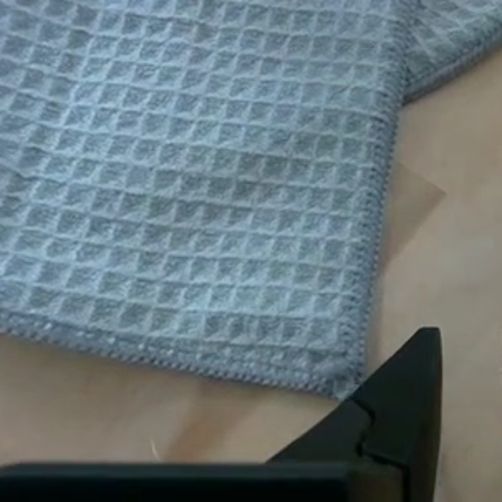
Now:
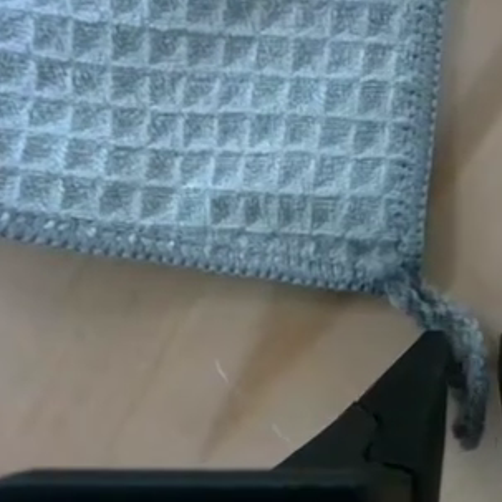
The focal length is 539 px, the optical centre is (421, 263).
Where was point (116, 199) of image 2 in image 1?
[133, 317]
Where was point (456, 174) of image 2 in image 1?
[391, 307]
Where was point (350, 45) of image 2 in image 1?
[319, 216]
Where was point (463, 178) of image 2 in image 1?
[396, 310]
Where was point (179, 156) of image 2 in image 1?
[185, 287]
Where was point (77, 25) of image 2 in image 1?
[126, 196]
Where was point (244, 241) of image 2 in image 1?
[227, 350]
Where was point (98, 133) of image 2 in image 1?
[127, 269]
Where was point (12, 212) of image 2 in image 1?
[53, 323]
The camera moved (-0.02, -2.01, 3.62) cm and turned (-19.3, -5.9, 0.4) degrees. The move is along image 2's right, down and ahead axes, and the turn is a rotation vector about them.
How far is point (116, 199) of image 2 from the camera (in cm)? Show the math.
Match in image 1: (133, 317)
Lens distortion: small
Corrected for the turn = (133, 317) rotated by (19.3, 5.9, -0.4) degrees = (195, 136)
Disparity in x = 195 - 116 = 79 px
Pixels from centre = 195 - 421 = -226 px
Depth = (focal length * move right - pixels from centre * move ahead) / disparity = (539 * (-0.02) - (-226) * 3.62) / 79 = (-10.78 - (-818.12)) / 79 = 807.34 / 79 = 10.2 cm
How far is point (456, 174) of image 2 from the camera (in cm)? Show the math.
Match in image 1: (391, 307)
Lens distortion: small
Corrected for the turn = (391, 307) rotated by (19.3, 5.9, -0.4) degrees = (447, 122)
Disparity in y = 122 - 174 = -52 px
Pixels from centre = 122 - 263 = -141 px
Depth = (focal length * move down - pixels from centre * move ahead) / disparity = (539 * (-2.01) - (-141) * 3.62) / (-52) = (-1083.39 - (-510.42)) / (-52) = -572.97 / (-52) = 11.0 cm
